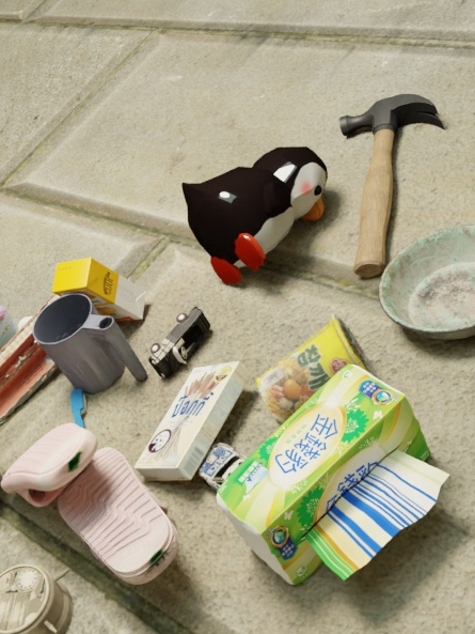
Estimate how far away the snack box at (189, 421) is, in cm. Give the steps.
Edge pixels: (230, 361), (158, 481)
True span: about 15.6 cm
Span in the image = sqrt((230 - 158)^2 + (481 - 361)^2) = 140 px
Focal length: about 980 px
Distance from the camera = focal length * true span / span in the image = 980 * 15.6 / 140 = 109.2 cm
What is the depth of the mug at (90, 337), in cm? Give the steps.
Edge pixels: (66, 294), (141, 381)
True span: about 14.3 cm
Span in the image = sqrt((141 - 66)^2 + (381 - 294)^2) = 115 px
Distance from the camera = focal length * true span / span in the image = 980 * 14.3 / 115 = 121.9 cm
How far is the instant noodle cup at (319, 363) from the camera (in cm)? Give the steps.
Edge pixels: (261, 398), (357, 340)
True span: about 11.7 cm
Span in the image = sqrt((357 - 261)^2 + (398 - 340)^2) = 112 px
Distance from the camera = focal length * true span / span in the image = 980 * 11.7 / 112 = 102.4 cm
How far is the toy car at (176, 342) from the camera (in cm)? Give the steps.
Edge pixels: (205, 315), (155, 371)
True span: about 9.1 cm
Span in the image = sqrt((205 - 155)^2 + (371 - 315)^2) = 75 px
Distance from the camera = focal length * true span / span in the image = 980 * 9.1 / 75 = 118.9 cm
